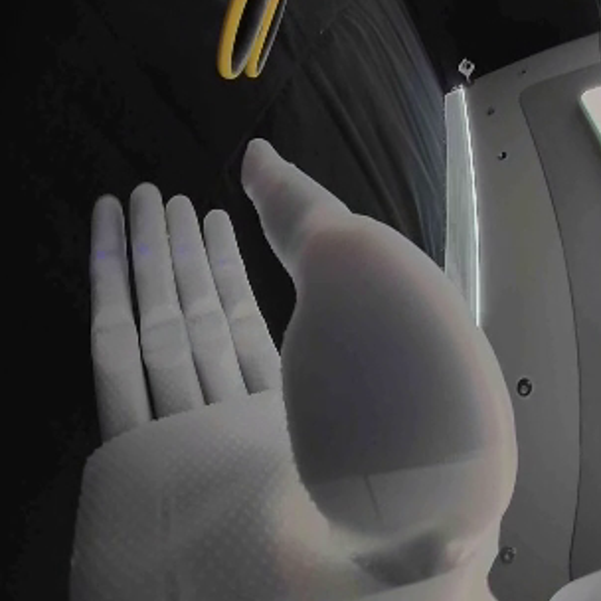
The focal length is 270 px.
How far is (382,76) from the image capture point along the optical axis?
3.624ft

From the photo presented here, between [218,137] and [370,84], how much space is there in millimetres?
862

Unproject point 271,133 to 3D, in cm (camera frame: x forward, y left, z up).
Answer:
(61.2, 7.3, 33.4)

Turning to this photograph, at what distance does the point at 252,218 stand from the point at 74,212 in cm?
35.2

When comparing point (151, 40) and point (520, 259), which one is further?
point (520, 259)

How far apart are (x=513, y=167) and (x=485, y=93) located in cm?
88.6

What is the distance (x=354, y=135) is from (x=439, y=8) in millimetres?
2003

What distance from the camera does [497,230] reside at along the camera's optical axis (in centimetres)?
135.4

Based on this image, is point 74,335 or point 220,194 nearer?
point 74,335

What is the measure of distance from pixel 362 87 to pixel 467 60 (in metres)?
1.921

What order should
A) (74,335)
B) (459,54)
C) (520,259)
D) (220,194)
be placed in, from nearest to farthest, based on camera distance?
1. (74,335)
2. (220,194)
3. (520,259)
4. (459,54)

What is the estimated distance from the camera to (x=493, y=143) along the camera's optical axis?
1.568m

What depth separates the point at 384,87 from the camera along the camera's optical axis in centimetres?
110.6

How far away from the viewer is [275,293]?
603 mm

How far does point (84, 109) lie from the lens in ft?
1.018

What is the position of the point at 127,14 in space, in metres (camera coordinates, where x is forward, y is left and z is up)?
(0.336, 0.353, 0.444)

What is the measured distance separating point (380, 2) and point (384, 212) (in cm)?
128.2

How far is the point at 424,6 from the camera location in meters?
1.617

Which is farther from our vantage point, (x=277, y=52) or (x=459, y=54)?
(x=459, y=54)

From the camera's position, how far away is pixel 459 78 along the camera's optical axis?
1971mm

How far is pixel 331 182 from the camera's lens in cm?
77.6

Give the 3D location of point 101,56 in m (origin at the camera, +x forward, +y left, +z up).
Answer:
(0.317, 0.367, 0.342)

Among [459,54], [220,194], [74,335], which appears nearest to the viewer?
[74,335]
